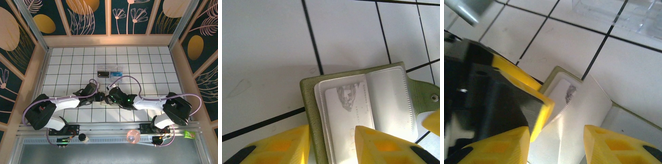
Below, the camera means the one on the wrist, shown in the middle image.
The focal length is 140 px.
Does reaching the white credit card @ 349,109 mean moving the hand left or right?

right

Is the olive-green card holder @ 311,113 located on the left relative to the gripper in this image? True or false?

true

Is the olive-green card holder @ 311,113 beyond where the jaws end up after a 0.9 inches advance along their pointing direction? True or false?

false

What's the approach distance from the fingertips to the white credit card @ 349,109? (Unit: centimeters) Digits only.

2.7

